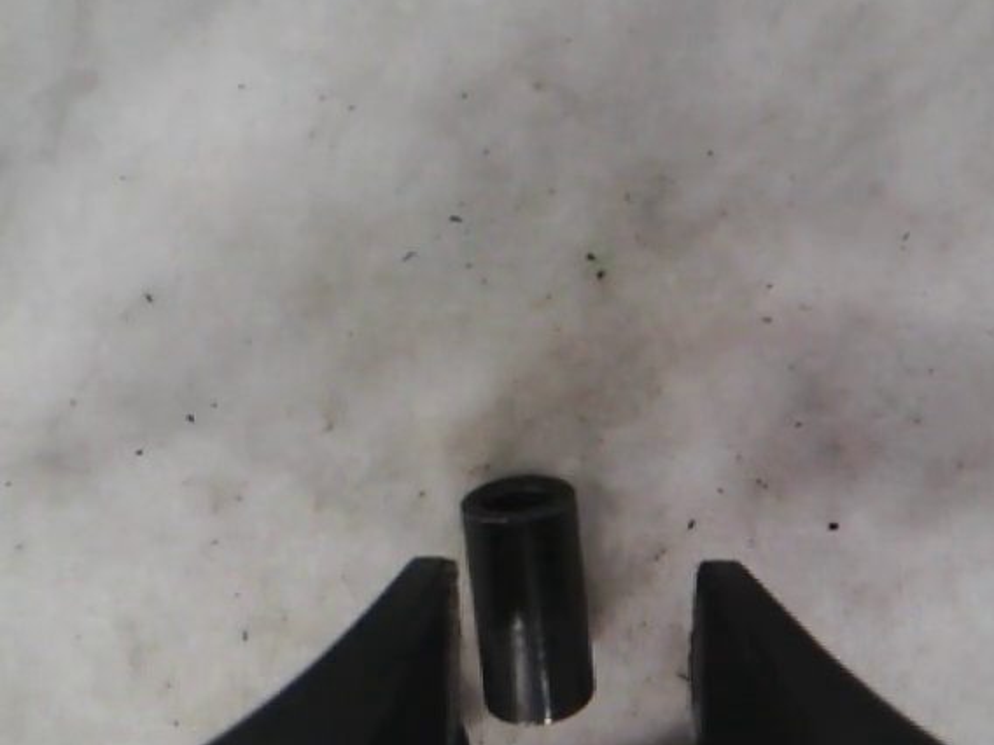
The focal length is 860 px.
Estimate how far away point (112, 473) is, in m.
0.141
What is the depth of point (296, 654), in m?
0.150
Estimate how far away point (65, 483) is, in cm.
14.1
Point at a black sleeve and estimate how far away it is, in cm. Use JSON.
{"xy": [524, 604], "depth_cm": 13.3}
